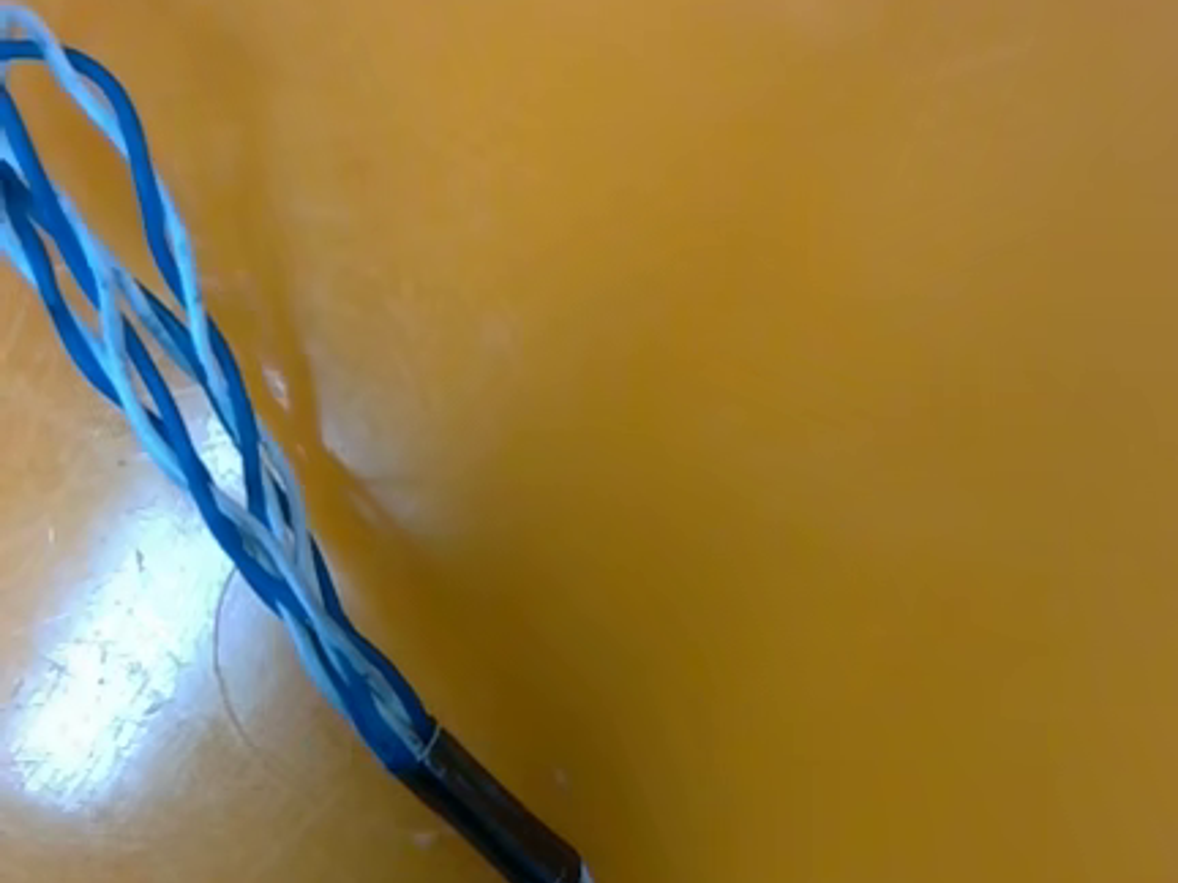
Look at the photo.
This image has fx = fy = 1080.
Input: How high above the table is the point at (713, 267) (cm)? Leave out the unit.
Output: 0
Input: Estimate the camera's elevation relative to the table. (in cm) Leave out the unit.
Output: 8
